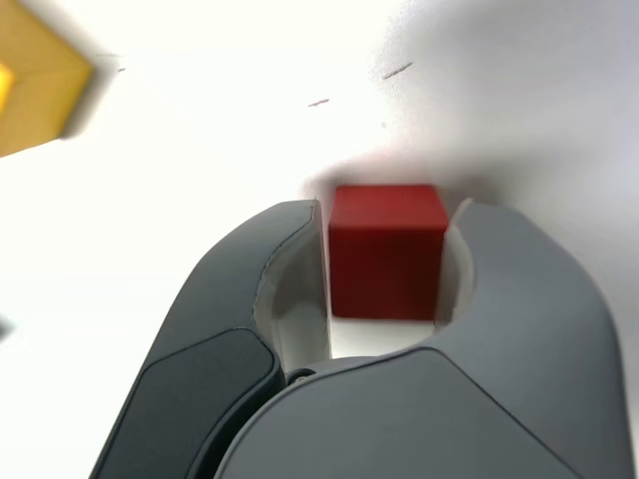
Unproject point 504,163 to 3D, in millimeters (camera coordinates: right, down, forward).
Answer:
(73, -30, 151)

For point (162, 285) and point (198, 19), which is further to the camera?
point (162, 285)

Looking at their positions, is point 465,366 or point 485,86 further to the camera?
point 485,86

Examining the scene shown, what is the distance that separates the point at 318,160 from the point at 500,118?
0.071 metres

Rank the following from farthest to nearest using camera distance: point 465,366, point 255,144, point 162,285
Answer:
point 162,285 > point 255,144 > point 465,366

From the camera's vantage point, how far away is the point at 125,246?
0.194 meters

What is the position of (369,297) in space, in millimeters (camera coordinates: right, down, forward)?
(17, 19, 127)

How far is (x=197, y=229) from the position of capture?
184mm

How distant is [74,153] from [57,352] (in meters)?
0.139

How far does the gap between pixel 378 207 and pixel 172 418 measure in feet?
0.309

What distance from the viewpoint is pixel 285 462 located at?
5.1 cm

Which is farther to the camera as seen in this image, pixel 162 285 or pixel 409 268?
pixel 162 285

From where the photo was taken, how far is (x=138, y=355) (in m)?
0.232

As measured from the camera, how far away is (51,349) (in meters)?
0.240

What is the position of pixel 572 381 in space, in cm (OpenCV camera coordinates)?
(3.8, 2.1, 5.7)

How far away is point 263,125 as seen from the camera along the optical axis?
0.514 ft

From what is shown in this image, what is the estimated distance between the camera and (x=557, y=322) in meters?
0.066

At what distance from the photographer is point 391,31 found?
0.135 meters

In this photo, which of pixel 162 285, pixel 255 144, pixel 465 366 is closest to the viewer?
pixel 465 366

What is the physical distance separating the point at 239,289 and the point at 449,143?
106mm

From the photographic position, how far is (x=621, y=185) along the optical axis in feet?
0.490

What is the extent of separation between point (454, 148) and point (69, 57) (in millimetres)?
151

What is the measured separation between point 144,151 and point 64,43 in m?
0.048
